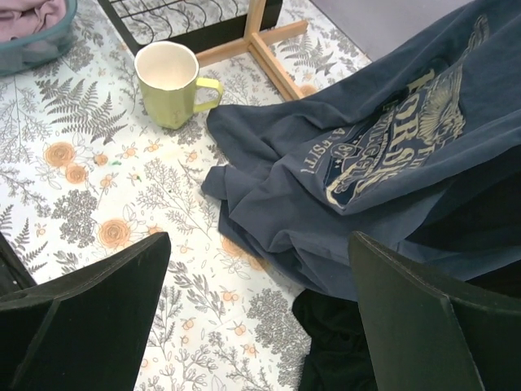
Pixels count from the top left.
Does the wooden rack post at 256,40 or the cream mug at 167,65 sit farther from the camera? The wooden rack post.
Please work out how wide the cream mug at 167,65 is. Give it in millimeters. 87 mm.
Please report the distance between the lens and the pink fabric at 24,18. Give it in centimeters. 48.5 cm.
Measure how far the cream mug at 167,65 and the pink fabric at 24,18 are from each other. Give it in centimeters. 25.2 cm.
